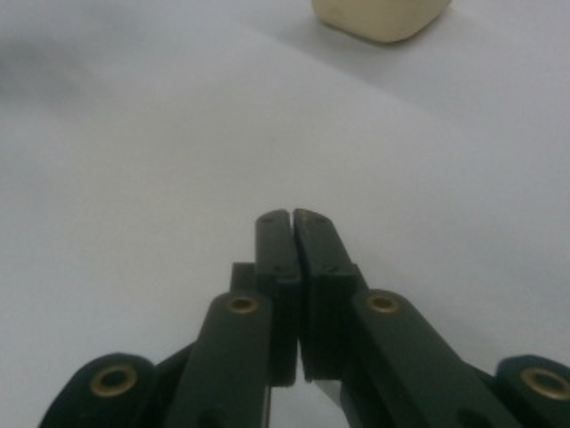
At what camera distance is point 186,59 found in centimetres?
27.8

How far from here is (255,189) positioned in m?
0.204

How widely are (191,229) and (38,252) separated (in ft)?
0.260

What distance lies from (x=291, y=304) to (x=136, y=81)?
24.5cm

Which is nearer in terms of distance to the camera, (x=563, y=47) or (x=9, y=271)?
(x=9, y=271)

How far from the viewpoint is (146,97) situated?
255 millimetres

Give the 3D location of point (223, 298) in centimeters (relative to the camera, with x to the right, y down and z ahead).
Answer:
(-1.2, 1.6, 7.1)

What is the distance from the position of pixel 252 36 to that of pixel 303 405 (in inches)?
10.02

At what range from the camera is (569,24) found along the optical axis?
0.903 feet

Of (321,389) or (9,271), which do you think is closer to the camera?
(321,389)

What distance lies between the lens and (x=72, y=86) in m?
0.267

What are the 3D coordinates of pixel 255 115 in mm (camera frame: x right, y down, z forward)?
(-19, -61, 238)

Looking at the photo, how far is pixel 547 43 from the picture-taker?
0.867 ft

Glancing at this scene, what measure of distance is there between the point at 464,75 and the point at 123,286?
0.768ft

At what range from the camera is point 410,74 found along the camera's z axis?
0.833 feet

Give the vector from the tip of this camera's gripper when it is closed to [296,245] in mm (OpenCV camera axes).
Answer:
(2, 1, -21)

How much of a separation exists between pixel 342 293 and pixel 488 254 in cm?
12.7

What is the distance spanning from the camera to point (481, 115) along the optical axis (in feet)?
0.750

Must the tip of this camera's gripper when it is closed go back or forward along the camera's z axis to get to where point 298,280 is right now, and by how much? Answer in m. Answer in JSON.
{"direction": "back", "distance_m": 0.036}

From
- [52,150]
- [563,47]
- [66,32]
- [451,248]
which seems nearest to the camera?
[451,248]

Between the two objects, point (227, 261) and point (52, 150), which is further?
point (52, 150)

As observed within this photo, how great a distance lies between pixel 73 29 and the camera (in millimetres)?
313

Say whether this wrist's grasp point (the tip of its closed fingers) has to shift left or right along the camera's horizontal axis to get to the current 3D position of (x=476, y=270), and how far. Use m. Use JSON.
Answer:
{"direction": "right", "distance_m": 0.082}

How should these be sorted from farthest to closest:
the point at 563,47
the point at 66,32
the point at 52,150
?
the point at 66,32
the point at 563,47
the point at 52,150

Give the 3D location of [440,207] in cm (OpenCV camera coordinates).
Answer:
(7.5, -0.3, 19.3)

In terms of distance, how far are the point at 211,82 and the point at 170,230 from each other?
0.120 m

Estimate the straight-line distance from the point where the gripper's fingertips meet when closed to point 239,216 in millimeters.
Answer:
85
